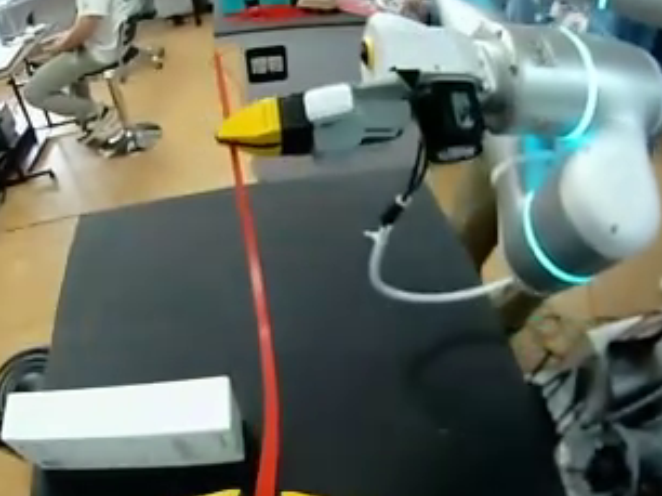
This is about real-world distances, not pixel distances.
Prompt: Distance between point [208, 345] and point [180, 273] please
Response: 15.1 centimeters

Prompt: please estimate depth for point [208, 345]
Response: 62.1 centimeters

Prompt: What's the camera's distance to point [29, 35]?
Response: 197.8 centimeters

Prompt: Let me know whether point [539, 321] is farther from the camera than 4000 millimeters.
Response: no

